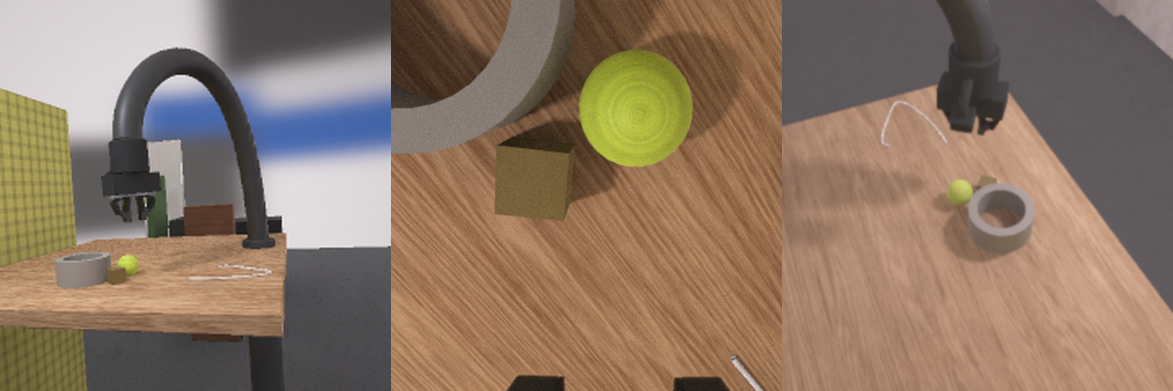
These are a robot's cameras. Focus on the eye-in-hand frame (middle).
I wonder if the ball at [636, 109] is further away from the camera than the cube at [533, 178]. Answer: No
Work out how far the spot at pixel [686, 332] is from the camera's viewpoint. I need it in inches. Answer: 8.2 inches
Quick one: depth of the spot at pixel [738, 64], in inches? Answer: 6.8 inches
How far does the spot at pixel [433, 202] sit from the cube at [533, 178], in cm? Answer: 6.0 centimetres
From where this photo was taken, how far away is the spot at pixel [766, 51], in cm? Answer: 17.1 centimetres
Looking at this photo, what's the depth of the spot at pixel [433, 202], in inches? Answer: 7.8 inches
